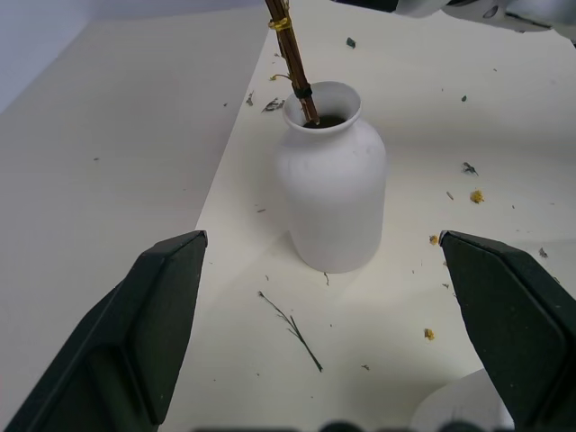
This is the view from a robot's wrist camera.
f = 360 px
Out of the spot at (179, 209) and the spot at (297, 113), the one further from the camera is the spot at (179, 209).
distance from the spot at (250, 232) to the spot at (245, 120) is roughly 17.1 centimeters
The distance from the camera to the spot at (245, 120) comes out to 43.4 centimeters.
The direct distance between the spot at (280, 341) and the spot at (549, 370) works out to 22.2 centimeters.
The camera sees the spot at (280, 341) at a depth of 26.8 centimeters.
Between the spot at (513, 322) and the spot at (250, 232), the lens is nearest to the spot at (513, 322).
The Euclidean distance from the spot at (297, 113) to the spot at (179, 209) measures 20.4 centimeters.
